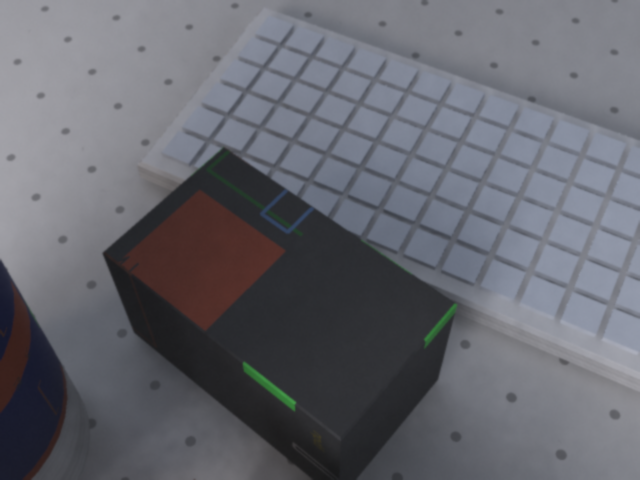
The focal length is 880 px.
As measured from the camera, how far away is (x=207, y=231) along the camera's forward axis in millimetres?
349

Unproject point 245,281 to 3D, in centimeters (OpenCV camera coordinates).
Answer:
(-2.9, 1.6, 33.6)

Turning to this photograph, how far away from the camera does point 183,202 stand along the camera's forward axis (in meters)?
0.357

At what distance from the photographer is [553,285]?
15.57 inches

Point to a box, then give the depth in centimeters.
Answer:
[282, 315], 32.8 centimeters

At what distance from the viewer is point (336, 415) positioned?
0.306 meters

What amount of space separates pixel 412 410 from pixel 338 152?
0.135 m

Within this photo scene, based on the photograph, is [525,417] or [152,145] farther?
[152,145]

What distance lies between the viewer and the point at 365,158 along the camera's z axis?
0.440m

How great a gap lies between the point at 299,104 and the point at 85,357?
16.8 cm

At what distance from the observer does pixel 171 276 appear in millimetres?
338

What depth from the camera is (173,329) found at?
35.1cm

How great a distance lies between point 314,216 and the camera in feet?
1.158

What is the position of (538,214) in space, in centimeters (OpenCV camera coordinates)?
(10.4, -1.2, 41.7)

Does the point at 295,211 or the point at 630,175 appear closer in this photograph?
the point at 295,211

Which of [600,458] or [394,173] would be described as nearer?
[600,458]

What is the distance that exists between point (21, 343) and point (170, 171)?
16.4cm

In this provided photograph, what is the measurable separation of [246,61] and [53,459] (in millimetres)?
239
